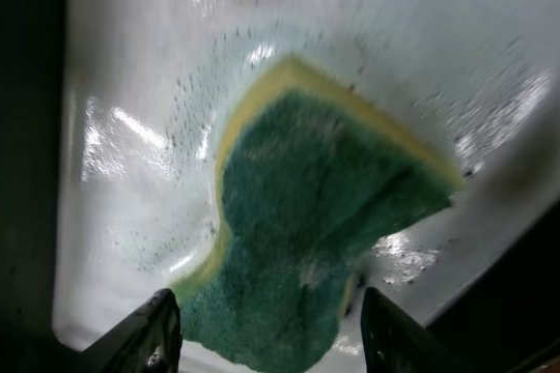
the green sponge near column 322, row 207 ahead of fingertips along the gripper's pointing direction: 0.02 metres
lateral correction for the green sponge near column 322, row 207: right
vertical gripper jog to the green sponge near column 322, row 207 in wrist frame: 0.02 metres up
